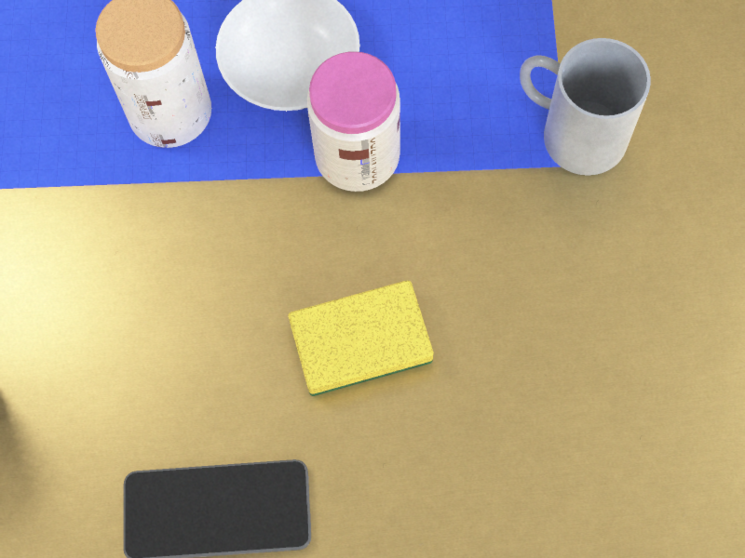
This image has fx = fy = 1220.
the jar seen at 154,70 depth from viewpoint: 103.6 centimetres.
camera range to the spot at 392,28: 120.5 centimetres.
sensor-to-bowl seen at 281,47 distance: 119.5 centimetres.
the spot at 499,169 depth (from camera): 115.1 centimetres.
